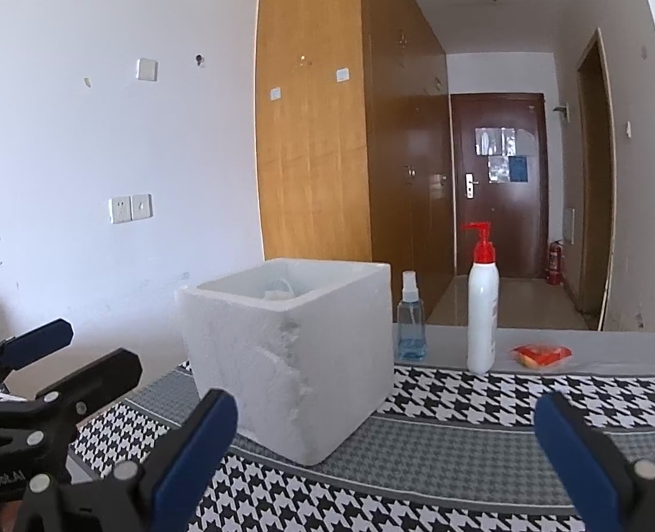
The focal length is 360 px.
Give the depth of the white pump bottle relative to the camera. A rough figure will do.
About 42 centimeters.

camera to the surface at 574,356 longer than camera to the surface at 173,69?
no

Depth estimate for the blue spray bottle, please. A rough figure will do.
Maybe 50 centimeters.

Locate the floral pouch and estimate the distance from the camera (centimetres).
There isn't a floral pouch in this view.

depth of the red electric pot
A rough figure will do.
I can't find the red electric pot in this picture.

